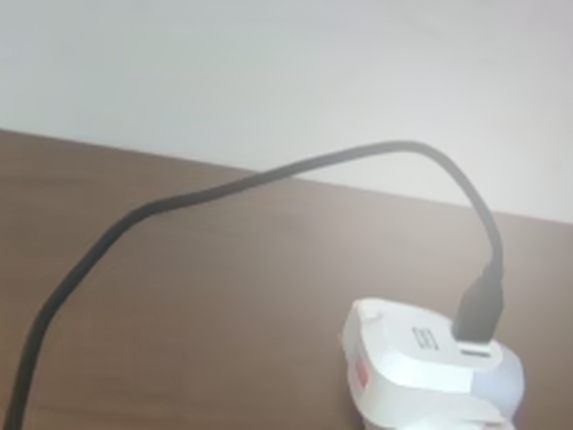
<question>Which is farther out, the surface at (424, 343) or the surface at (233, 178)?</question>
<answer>the surface at (233, 178)</answer>
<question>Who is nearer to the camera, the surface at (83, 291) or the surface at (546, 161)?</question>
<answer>the surface at (83, 291)</answer>
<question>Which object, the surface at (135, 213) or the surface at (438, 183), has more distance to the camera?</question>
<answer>the surface at (438, 183)</answer>
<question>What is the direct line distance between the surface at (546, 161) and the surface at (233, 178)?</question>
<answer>23.9 cm</answer>
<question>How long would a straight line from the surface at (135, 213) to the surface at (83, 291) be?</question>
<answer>10.0 cm</answer>
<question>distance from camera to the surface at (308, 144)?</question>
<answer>63.0 cm</answer>
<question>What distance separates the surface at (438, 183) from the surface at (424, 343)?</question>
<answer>31.7 cm</answer>
